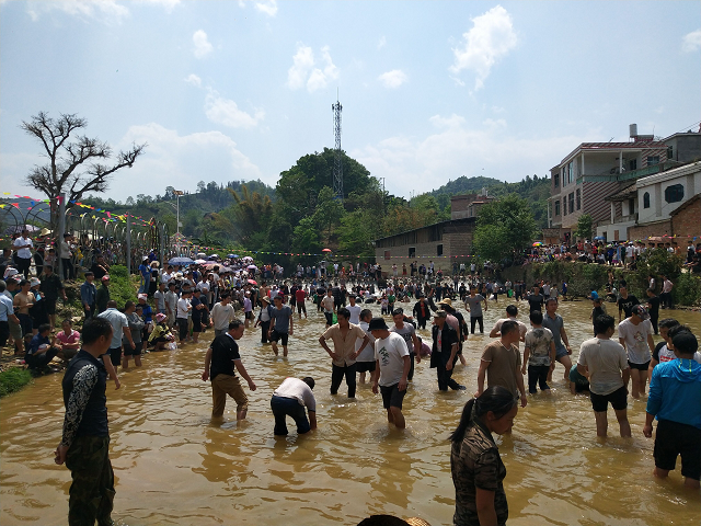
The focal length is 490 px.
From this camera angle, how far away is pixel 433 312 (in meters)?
25.0

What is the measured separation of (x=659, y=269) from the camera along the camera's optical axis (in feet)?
73.8

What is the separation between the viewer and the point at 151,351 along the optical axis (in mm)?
13711

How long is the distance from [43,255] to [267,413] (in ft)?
40.0

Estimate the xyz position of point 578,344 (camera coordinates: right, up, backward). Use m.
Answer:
(6.77, -2.42, -14.65)

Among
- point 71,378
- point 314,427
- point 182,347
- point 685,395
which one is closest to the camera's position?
point 71,378

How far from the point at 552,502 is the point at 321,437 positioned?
2.98m

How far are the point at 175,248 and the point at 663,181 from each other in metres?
30.9

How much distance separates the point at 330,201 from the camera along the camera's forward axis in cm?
7031

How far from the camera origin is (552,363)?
8555 mm

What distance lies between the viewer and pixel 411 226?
6253 centimetres

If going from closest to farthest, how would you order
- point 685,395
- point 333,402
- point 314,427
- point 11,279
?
point 685,395, point 314,427, point 333,402, point 11,279

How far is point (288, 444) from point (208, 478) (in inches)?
50.6

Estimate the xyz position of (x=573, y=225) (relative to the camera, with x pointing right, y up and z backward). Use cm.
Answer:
(2007, 340, -4450)

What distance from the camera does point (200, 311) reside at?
51.2 feet

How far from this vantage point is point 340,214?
68.1 metres

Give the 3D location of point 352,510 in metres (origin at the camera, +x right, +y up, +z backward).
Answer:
(0.02, -2.34, -4.68)

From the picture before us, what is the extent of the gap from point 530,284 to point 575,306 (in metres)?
10.1

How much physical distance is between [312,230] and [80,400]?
59565mm

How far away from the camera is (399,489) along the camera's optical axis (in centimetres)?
509

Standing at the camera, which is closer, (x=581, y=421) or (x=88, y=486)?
(x=88, y=486)

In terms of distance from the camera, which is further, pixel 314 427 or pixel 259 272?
pixel 259 272

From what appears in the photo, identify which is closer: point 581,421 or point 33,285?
point 581,421
